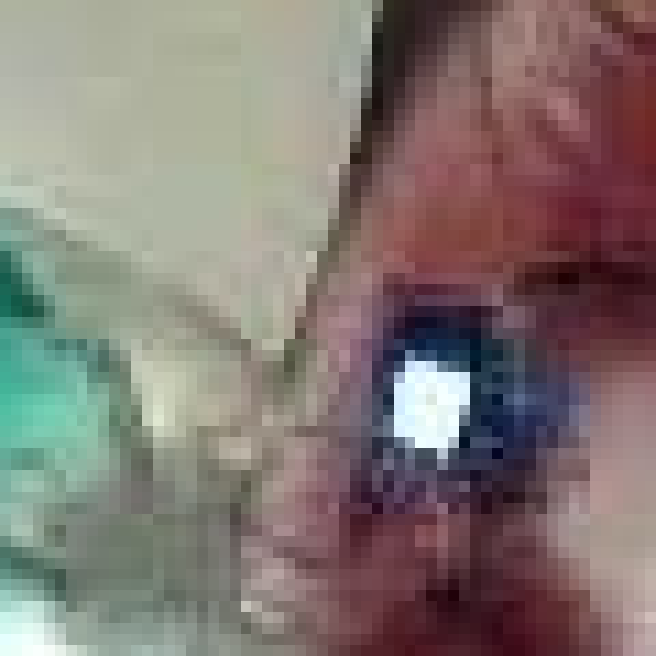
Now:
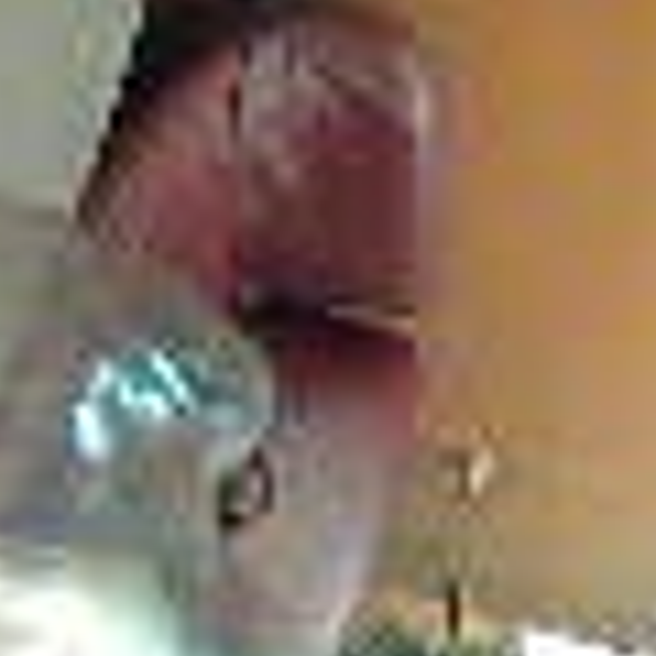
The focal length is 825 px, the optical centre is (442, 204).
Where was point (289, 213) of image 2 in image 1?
[578, 162]
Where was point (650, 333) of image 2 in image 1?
out of view
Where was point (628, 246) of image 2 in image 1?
out of view
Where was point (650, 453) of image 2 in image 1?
out of view
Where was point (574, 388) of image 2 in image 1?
out of view
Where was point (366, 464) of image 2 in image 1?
out of view
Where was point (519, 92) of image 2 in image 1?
out of view
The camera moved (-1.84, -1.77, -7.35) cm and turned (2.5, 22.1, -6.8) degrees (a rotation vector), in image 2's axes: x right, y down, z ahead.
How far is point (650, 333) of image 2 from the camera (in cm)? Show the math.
Same point in image 1: out of view, so can't triangulate
Depth by eye ≈ 121.2 cm
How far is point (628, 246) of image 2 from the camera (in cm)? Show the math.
Same point in image 1: out of view, so can't triangulate
Depth by eye ≈ 107.5 cm
